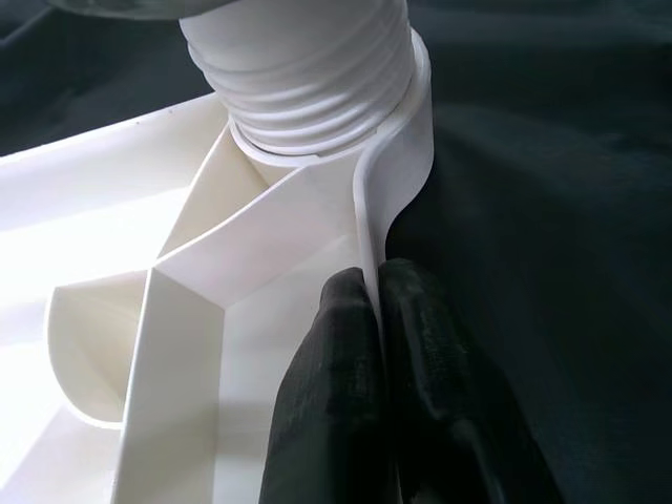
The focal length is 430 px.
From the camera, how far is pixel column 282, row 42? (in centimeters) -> The depth is 8.7 cm.
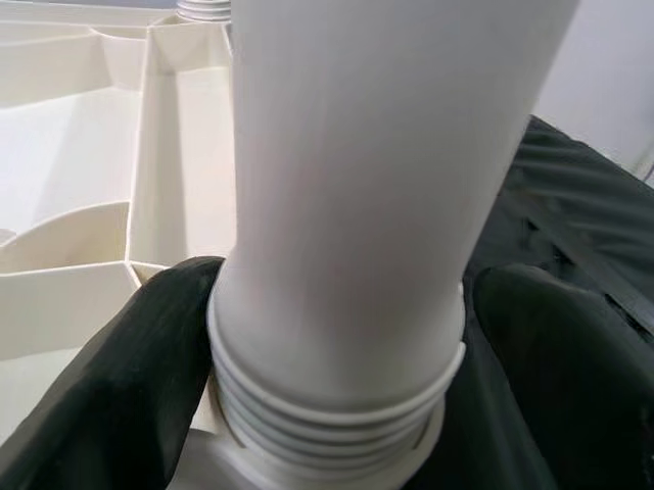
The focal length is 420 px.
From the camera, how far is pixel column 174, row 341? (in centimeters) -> The depth is 6.3 cm.
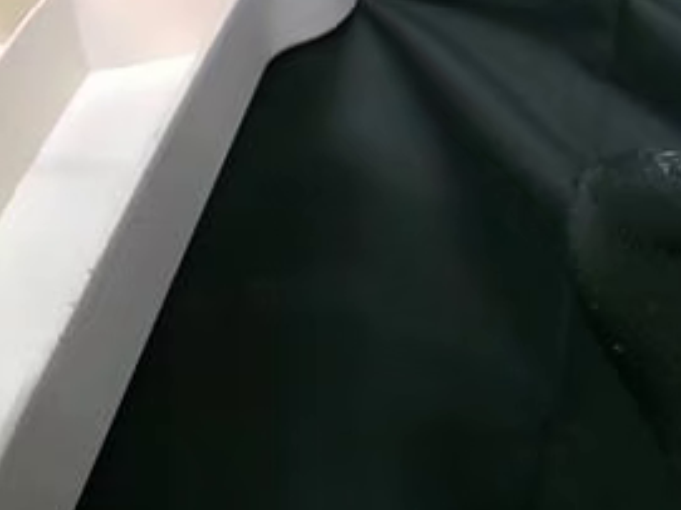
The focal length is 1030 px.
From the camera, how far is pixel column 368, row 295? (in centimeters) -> The depth is 21.5 cm.
